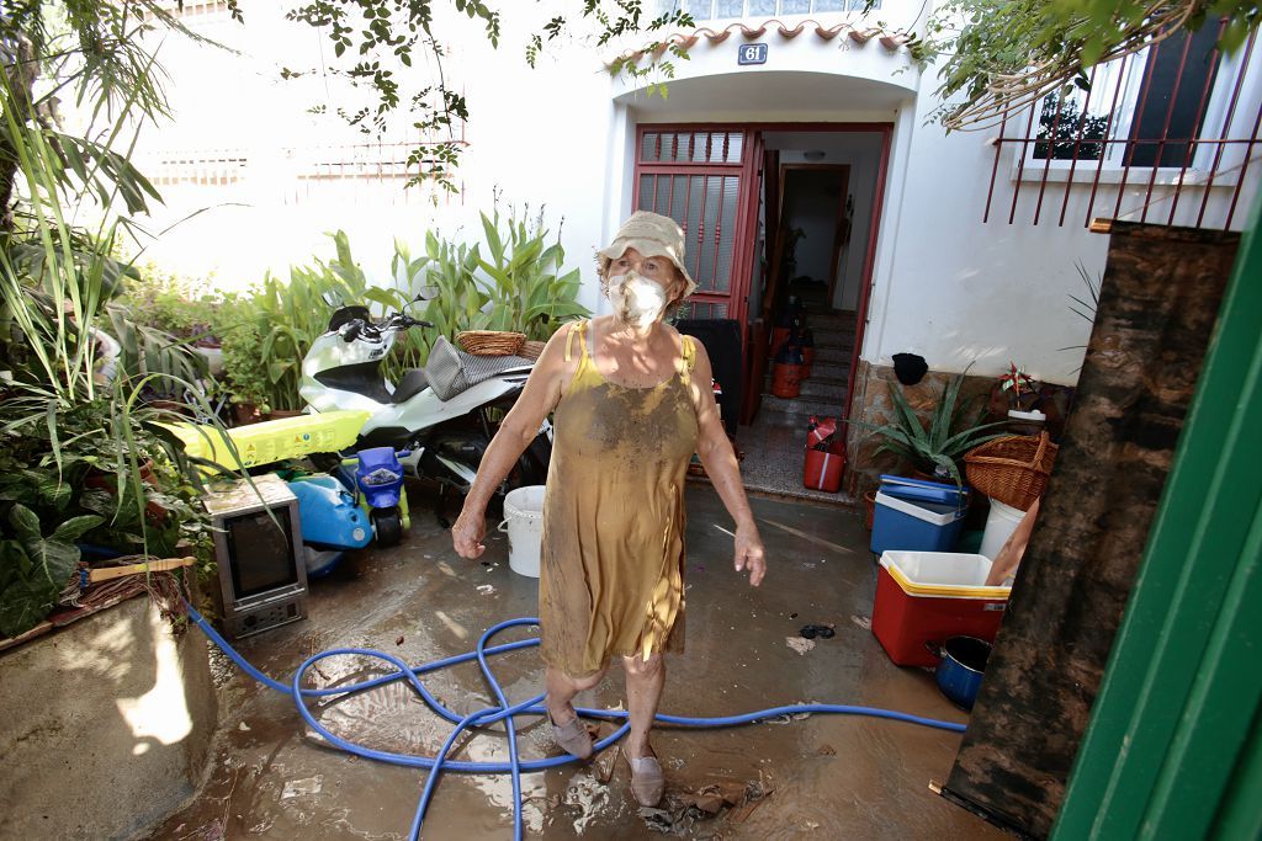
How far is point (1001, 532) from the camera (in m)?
3.596
